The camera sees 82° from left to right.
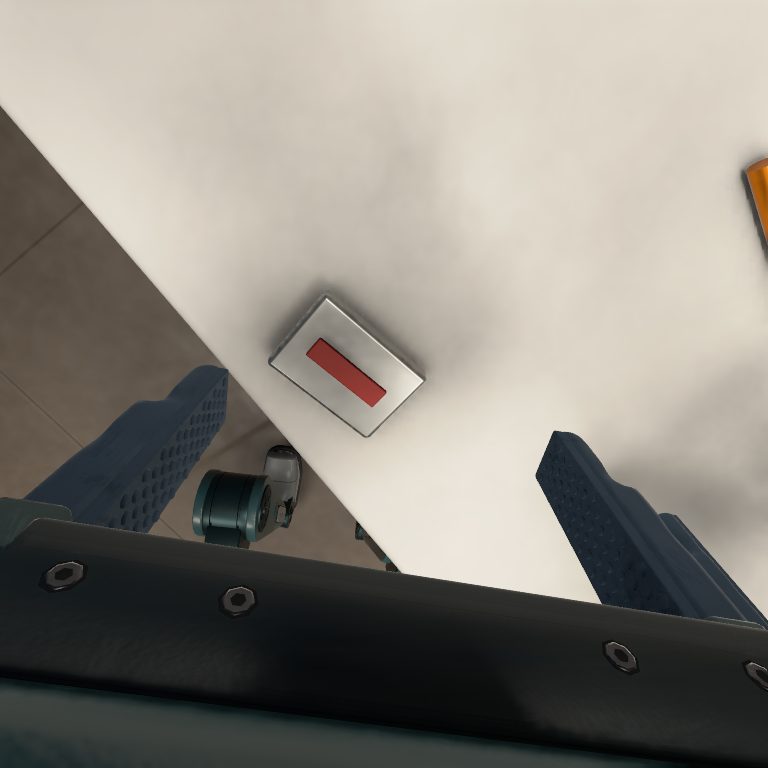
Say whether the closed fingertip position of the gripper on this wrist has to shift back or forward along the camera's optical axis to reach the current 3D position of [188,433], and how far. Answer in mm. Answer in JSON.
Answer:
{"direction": "back", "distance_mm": 38}

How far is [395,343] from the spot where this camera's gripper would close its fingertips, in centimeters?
9.0

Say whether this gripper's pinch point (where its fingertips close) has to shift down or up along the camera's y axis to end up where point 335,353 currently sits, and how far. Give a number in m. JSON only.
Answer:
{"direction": "up", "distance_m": 0.029}

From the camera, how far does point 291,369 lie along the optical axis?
0.747 feet

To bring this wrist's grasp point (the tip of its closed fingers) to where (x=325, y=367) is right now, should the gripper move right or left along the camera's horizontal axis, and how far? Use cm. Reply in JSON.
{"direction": "left", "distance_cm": 3.2}

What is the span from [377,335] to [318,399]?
0.047 meters

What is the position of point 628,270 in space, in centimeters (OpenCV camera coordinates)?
(12.2, -5.6, 21.9)

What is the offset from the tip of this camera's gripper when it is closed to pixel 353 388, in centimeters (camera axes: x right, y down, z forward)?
(-1.8, -1.2, 7.7)

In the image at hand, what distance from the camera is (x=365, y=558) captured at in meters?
1.273

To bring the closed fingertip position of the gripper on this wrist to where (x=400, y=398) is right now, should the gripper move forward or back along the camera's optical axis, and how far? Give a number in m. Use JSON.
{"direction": "forward", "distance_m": 0.082}

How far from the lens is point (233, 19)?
17.9cm

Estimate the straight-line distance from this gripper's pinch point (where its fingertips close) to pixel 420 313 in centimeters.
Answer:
9.3

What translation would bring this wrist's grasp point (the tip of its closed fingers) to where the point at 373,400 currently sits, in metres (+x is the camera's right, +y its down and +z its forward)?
(-0.008, -0.005, 0.079)

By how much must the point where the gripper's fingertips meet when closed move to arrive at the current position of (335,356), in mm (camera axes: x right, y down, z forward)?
(-27, -28, 70)

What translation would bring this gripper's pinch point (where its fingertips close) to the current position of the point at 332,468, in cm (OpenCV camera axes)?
(-3.3, 3.7, 11.4)

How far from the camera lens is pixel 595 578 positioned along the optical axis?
11.5cm

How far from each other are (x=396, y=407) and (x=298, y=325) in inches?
2.63

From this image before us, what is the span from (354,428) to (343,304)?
0.068 meters

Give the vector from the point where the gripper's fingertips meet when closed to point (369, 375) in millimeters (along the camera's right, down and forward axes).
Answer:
(-10, -19, 77)

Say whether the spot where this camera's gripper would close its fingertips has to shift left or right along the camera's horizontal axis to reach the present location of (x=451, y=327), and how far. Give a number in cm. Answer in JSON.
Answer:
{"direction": "right", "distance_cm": 3.3}
